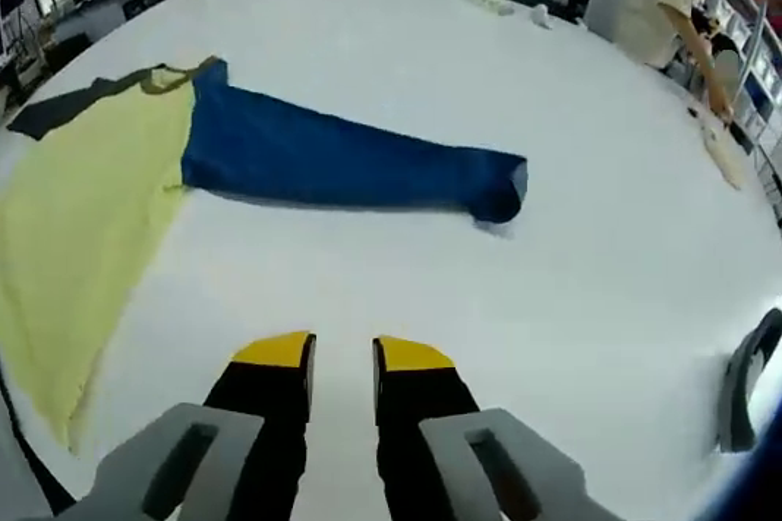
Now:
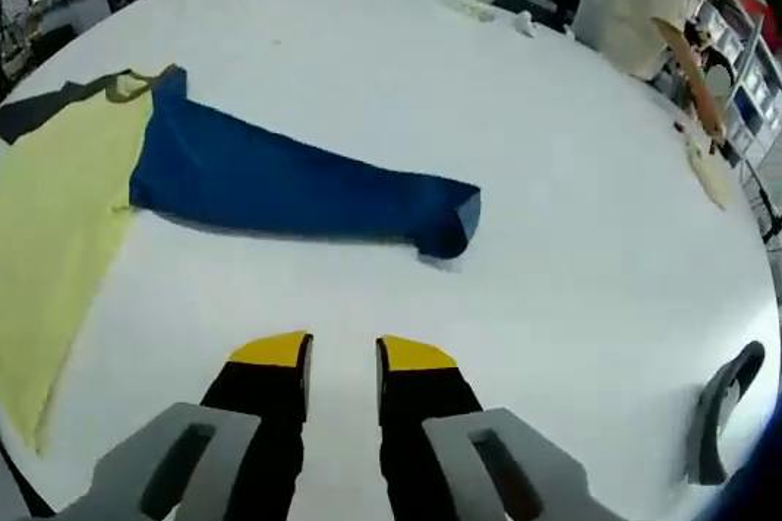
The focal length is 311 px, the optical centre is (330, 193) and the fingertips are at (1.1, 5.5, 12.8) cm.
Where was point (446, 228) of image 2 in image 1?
[499, 194]
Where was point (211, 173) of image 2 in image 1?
[267, 150]
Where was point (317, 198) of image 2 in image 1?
[375, 169]
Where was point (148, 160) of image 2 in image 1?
[198, 142]
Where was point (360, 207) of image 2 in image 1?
[418, 177]
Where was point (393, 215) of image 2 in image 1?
[445, 185]
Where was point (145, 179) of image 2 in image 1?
[197, 159]
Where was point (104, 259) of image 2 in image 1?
[156, 236]
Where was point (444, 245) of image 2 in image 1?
[497, 209]
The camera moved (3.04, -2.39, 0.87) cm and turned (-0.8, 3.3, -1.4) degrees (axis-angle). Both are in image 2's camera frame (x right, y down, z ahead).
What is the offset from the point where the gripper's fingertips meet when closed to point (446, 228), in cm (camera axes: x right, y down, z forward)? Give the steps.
In image 1: (499, 194)
Lens distortion: noticeable, but triangulation still works here
Corrected for the turn = (499, 194) rotated by (0.8, -3.3, 1.4) degrees = (476, 193)
Disparity in y = 193 - 228 = -35 px
Pixels from centre = 193 - 193 = 0 px
Depth = (focal length · move down - pixels from centre · move ahead) / disparity = (311 · (-2.39) - 0 · 0.87) / (-35) = (-743.29 - 0) / (-35) = -743.29 / (-35) = 21.2 cm
Right of the camera ≈ 8.3 cm
Down from the camera ≈ 2.5 cm
Offset = (right, down, depth) - fingertips = (8.3, 2.5, 21.2) - (1.1, 5.5, 12.8) = (7.2, -3.0, 8.4) cm
Would closing now pinch that exact spot? no
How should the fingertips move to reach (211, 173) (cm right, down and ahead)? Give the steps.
In image 1: (267, 150)
Lens distortion: too large to triangulate
Estimated depth ≈ 24.7 cm
Right of the camera ≈ -10.0 cm
Down from the camera ≈ -1.7 cm
Offset = (right, down, depth) - fingertips = (-10.0, -1.7, 24.7) - (1.1, 5.5, 12.8) = (-11.1, -7.2, 11.9) cm
Would closing now pinch that exact spot? no
